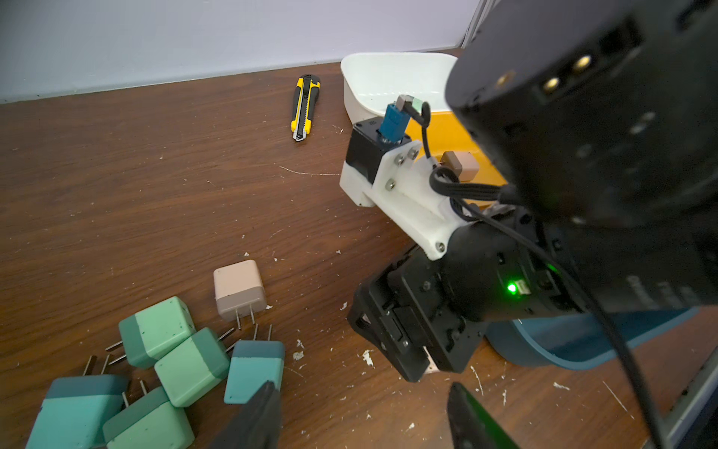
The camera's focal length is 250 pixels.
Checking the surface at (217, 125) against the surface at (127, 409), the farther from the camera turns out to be the surface at (217, 125).
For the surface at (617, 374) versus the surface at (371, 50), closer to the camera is the surface at (617, 374).
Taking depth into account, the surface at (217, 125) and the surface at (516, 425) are 51.6 centimeters apart.
